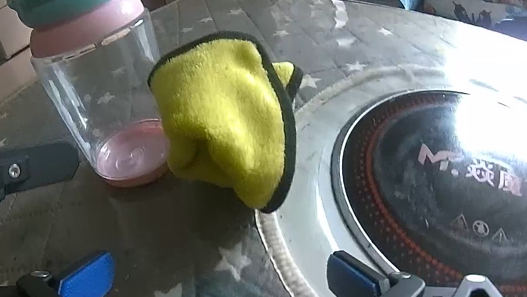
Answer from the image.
How much is the width of the yellow cloth? In inches, please. Answer in JSON.
Answer:
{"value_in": 2.5}
I'm trying to tell which is farther from the camera, the yellow cloth or the round black induction cooker. Answer in JSON.
Answer:
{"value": "round black induction cooker"}
